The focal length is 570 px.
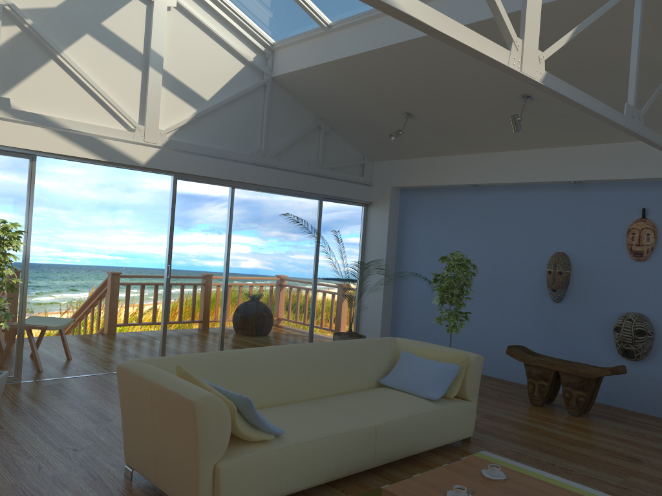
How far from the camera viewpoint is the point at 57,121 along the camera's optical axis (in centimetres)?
502

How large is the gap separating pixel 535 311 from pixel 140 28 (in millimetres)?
4991

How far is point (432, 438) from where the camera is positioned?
3764mm

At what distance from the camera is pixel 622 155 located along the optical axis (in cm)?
546

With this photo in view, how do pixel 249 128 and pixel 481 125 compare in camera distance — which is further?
pixel 249 128

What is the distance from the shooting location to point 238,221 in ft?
21.0

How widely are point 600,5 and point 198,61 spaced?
382 cm

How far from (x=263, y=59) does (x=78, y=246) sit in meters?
6.88

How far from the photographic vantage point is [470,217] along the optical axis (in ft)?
22.6

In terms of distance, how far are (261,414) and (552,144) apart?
436 cm

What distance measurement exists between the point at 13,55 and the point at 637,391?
20.8ft

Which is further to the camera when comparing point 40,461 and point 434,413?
point 434,413

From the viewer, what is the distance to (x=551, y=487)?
9.65ft

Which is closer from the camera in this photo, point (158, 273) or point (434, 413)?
point (434, 413)

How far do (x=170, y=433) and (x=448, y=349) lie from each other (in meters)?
2.32

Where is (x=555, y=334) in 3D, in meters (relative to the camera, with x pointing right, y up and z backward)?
(2.37, -0.91, -6.05)

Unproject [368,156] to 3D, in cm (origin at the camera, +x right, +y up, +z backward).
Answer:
(51, 123, -770)

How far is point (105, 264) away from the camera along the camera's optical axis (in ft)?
38.5

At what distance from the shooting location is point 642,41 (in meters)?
4.21

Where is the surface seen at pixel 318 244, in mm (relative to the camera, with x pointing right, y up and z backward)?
(-158, 45, -7201)

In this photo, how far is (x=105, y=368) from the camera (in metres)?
5.67

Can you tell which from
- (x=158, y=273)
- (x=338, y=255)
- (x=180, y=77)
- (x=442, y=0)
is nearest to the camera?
(x=442, y=0)

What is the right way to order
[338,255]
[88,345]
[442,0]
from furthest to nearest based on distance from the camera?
[338,255], [88,345], [442,0]
